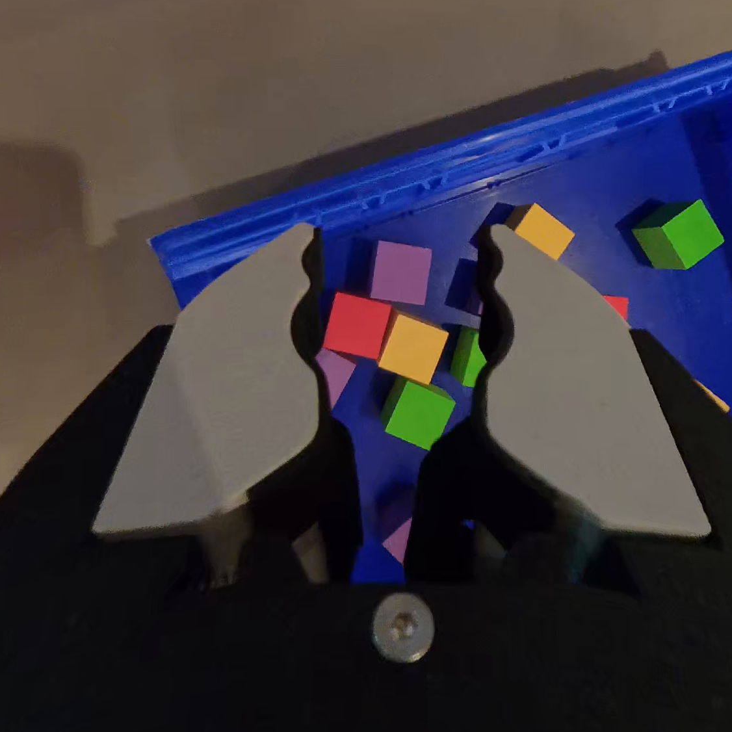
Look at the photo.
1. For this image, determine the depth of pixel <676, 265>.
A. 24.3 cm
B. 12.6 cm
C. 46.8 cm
A. 24.3 cm
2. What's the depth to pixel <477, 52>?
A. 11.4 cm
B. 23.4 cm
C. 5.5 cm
B. 23.4 cm
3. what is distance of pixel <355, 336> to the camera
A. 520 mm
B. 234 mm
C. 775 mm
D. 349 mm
B. 234 mm
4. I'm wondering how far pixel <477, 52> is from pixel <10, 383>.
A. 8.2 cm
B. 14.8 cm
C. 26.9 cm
C. 26.9 cm
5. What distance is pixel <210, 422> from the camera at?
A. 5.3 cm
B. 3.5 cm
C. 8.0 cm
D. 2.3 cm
C. 8.0 cm
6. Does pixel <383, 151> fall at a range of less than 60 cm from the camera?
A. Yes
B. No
A. Yes
